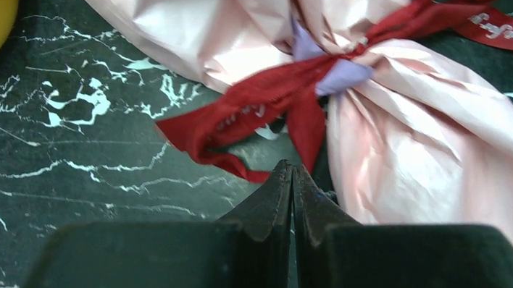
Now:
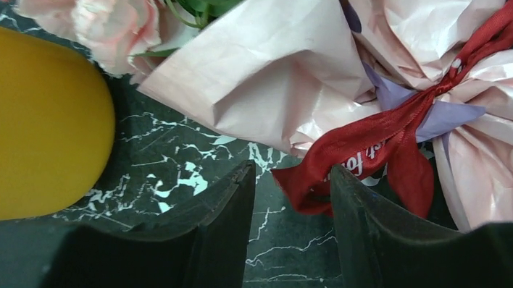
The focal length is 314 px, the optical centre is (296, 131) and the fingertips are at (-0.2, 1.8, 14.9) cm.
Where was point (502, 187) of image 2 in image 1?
[374, 152]
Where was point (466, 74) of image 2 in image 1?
[367, 49]
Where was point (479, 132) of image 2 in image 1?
[365, 98]
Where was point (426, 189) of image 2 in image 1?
[316, 139]
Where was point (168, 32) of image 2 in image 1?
out of view
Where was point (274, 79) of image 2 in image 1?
out of view
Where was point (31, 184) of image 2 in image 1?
out of view
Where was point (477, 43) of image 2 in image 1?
[379, 28]
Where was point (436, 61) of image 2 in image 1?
[345, 30]
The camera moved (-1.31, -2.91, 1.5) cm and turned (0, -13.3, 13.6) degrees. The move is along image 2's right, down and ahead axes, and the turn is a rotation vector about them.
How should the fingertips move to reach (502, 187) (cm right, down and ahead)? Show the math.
Same point in image 1: (374, 152)
Lens distortion: small
Corrected for the turn = (374, 152) rotated by (0, 13.3, -13.6) degrees = (460, 124)
Shift in y = 124 - 187 = -63 px
Pixels from centre = 124 - 131 = -7 px
Depth = (focal length * move down - pixels from centre * move ahead) / shift = (314 * (-2.91) - (-7) * 1.5) / (-63) = (-913.74 - (-10.5)) / (-63) = -903.24 / (-63) = 14.3 cm
Right of the camera = (x - centre x) * depth / focal length = (502 - 296) * 14.3 / 314 = 9.4 cm
Down from the camera = (y - centre y) * depth / focal length = (187 - 131) * 14.3 / 314 = 2.6 cm
From the fingertips = (right, down, depth) - fingertips = (9.4, 2.6, 14.3) - (-0.2, 1.8, 14.9) = (9.6, 0.8, -0.6) cm
Between the fingers? no
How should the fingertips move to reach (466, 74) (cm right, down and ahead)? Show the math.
Same point in image 1: (367, 49)
Lens distortion: small
Corrected for the turn = (367, 49) rotated by (0, 13.3, -13.6) degrees = (425, 18)
Shift in y = 18 - 74 = -56 px
Pixels from centre = 18 - 131 = -113 px
Depth = (focal length * move down - pixels from centre * move ahead) / shift = (314 * (-2.91) - (-113) * 1.5) / (-56) = (-913.74 - (-169.5)) / (-56) = -744.24 / (-56) = 13.3 cm
Right of the camera = (x - centre x) * depth / focal length = (466 - 296) * 13.3 / 314 = 7.2 cm
Down from the camera = (y - centre y) * depth / focal length = (74 - 131) * 13.3 / 314 = -2.4 cm
From the fingertips = (right, down, depth) - fingertips = (7.2, -2.4, 13.3) - (-0.2, 1.8, 14.9) = (7.4, -4.2, -1.6) cm
Between the fingers? no
